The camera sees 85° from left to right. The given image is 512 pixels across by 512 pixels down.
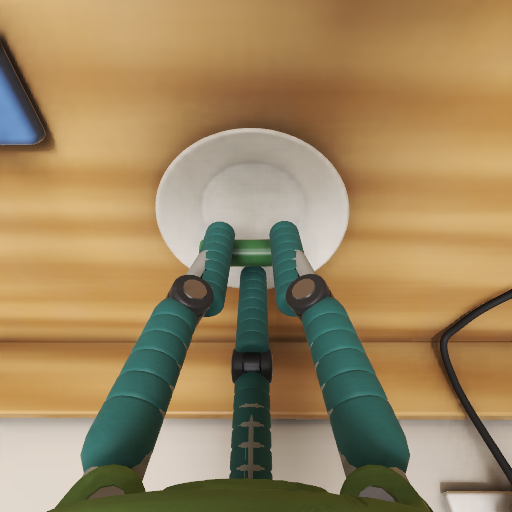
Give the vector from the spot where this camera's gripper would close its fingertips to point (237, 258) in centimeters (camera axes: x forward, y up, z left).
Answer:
(0.7, 0.1, 0.7)

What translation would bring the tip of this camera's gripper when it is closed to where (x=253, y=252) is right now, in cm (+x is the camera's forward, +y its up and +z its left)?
(0.6, 0.4, 0.0)

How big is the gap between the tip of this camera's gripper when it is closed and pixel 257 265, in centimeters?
1.1

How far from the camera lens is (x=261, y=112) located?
5.57 inches

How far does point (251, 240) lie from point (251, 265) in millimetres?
13

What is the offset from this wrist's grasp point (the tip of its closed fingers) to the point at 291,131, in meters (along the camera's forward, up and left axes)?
(0.018, 0.069, -0.021)

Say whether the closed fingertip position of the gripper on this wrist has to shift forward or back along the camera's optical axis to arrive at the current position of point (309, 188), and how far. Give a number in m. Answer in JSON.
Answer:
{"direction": "forward", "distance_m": 0.026}

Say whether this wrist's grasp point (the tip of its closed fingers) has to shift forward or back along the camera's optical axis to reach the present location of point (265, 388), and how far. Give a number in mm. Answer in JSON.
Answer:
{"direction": "back", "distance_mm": 24}

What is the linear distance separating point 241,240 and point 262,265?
0.016 metres

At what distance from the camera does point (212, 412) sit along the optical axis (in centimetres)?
23.8

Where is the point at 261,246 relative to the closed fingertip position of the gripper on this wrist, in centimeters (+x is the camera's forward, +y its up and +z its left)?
(0.6, 0.7, -0.4)

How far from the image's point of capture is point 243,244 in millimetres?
137

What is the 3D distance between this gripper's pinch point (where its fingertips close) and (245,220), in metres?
0.054

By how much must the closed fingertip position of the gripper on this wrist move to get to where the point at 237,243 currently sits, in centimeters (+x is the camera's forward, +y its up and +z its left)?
(0.8, 0.9, 0.7)

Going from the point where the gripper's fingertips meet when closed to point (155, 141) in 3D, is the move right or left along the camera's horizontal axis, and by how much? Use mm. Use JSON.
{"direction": "left", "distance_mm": 53}

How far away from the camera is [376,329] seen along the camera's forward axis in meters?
0.273

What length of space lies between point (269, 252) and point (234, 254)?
0.017 metres

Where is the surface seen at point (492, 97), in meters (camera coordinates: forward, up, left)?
(0.136, 0.078, -0.116)

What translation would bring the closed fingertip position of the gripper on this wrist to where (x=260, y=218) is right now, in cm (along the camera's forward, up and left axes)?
(4.6, 2.6, -0.5)

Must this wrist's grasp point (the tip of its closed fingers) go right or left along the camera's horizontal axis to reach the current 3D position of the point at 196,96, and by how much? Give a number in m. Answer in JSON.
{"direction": "left", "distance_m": 0.028}
